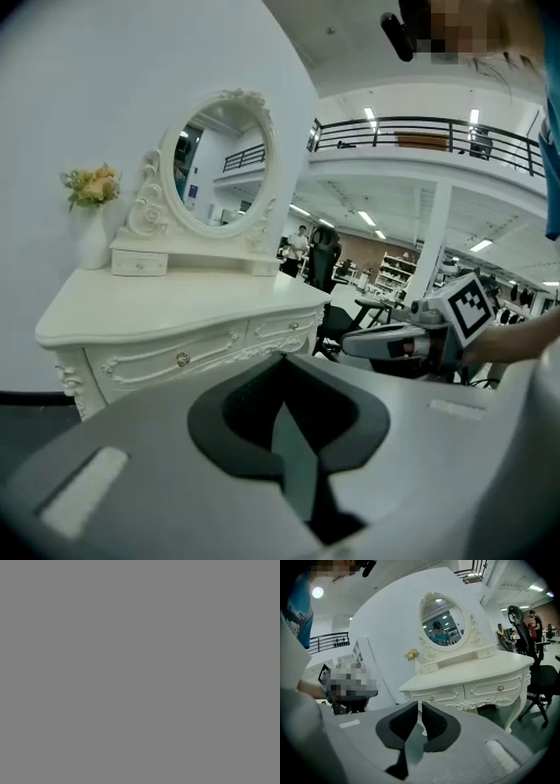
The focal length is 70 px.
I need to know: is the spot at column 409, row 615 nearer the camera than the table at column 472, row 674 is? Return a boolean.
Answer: False
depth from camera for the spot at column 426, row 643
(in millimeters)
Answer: 703 millimeters
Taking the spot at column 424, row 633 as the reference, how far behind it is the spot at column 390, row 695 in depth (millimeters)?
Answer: 791 millimeters
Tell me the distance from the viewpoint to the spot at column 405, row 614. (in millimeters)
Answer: 699 millimeters
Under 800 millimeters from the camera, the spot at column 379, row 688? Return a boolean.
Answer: False
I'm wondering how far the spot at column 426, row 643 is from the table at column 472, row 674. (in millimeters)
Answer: 554 millimeters
